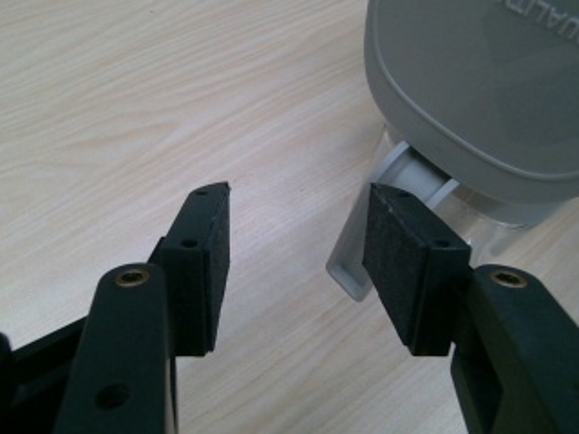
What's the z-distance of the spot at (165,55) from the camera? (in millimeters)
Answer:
approx. 285 mm
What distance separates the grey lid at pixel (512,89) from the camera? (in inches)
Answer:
approx. 3.7 in
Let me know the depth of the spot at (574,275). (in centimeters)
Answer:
approx. 21.6 cm
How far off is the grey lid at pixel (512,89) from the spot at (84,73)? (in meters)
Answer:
approx. 0.271 m
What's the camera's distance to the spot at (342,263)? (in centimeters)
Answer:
approx. 16.8 cm
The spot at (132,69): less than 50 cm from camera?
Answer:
yes
